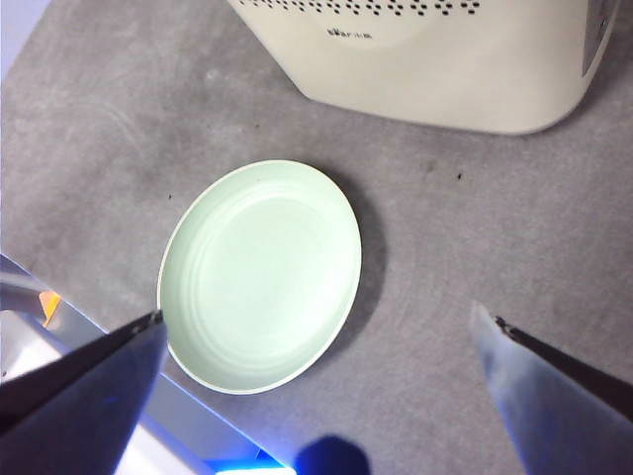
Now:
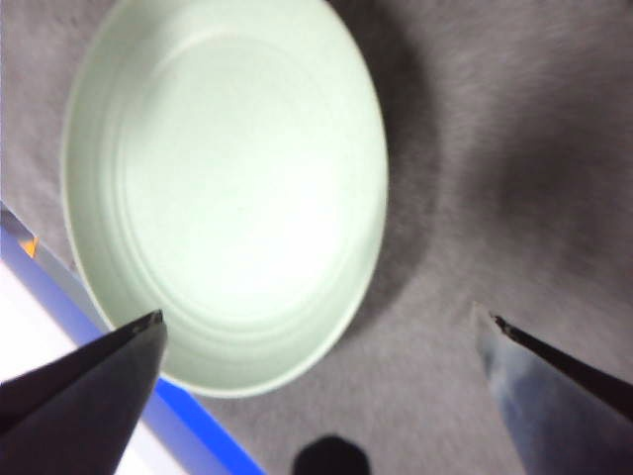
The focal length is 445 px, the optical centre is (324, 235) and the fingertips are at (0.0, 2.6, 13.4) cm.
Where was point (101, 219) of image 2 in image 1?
[179, 304]
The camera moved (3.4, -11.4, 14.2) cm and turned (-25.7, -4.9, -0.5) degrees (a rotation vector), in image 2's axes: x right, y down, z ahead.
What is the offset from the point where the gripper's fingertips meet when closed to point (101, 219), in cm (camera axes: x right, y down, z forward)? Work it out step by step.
In image 1: (179, 304)
Lens distortion: small
Corrected for the turn = (179, 304) rotated by (25.7, 4.9, 0.5) degrees = (217, 99)
Disparity in y = 99 - 219 = -120 px
Pixels from centre = 99 - 235 = -136 px
Depth = (focal length * move down - pixels from centre * move ahead) / disparity = (445 * (-11.4) - (-136) * 14.2) / (-120) = (-5073 - (-1931.2)) / (-120) = -3141.8 / (-120) = 26.2 cm
Right of the camera = (x - centre x) * depth / focal length = (101 - 324) * 26.2 / 445 = -13.1 cm
Down from the camera = (y - centre y) * depth / focal length = (219 - 235) * 26.2 / 445 = -0.9 cm
From the fingertips = (right, down, depth) - fingertips = (-13.1, -0.9, 26.2) - (0.0, 2.6, 13.4) = (-13.1, -3.5, 12.8) cm
Would the fingertips close on that exact spot? no
